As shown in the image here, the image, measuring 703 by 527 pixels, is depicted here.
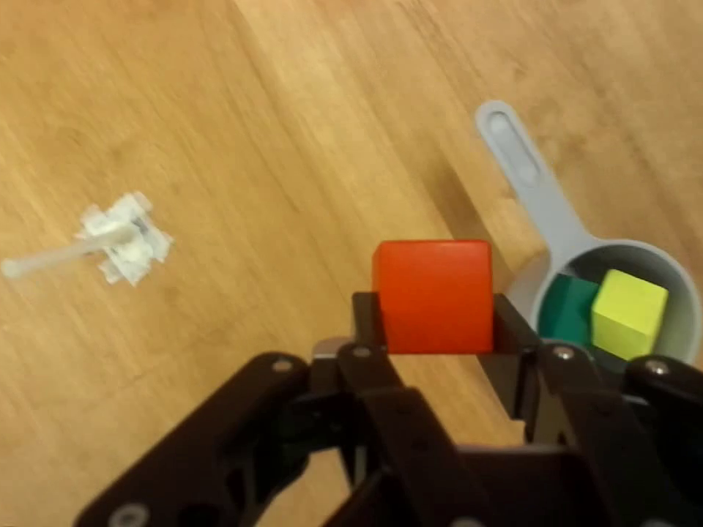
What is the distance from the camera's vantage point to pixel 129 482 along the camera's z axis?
84 mm

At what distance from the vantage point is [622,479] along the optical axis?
0.261 feet

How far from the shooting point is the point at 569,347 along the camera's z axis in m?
0.13

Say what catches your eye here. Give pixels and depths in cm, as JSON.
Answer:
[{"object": "red-orange block", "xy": [436, 293], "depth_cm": 15.2}, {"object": "dark green block", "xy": [568, 309], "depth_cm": 28.8}, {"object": "yellow block", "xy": [630, 313], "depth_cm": 27.1}]

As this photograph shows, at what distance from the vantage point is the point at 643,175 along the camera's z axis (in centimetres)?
32.7

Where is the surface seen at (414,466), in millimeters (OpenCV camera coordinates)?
(10, 31, 82)

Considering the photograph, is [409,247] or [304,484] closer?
[409,247]

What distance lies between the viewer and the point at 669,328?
287mm

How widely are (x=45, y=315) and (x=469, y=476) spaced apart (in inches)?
11.55

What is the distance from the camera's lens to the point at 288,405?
111 mm

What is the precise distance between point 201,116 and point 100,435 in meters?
0.19

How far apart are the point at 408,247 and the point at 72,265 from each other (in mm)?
229

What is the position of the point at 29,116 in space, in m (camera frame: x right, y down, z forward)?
(-0.179, -0.082, 0.294)

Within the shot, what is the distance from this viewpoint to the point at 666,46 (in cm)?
32.3

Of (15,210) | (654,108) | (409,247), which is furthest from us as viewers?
(654,108)

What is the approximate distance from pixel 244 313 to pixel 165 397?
67mm

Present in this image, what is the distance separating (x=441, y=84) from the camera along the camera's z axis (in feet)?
1.03

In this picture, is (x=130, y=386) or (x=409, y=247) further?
(x=130, y=386)
